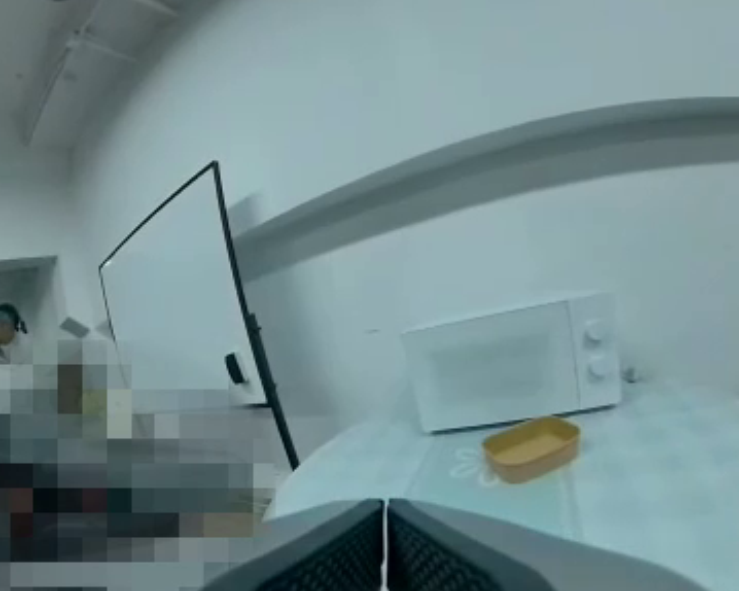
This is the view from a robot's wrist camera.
1. how far away is the spot at pixel (628, 256) from the camera in this shot
(Unit: cm)
Approx. 76.9 centimetres
2. please estimate depth for the spot at pixel (268, 264)
(Unit: cm)
Approx. 133.2 centimetres
3. Range to the spot at pixel (186, 252) in cm?
Approx. 113.3 centimetres
4. I want the depth gap: how far behind the spot at pixel (595, 499) is the spot at pixel (661, 229) in cm?
Approx. 41.7 centimetres
5. Between the spot at pixel (628, 256) and the spot at pixel (595, 499), how far is it in cm?
Approx. 77.5 centimetres
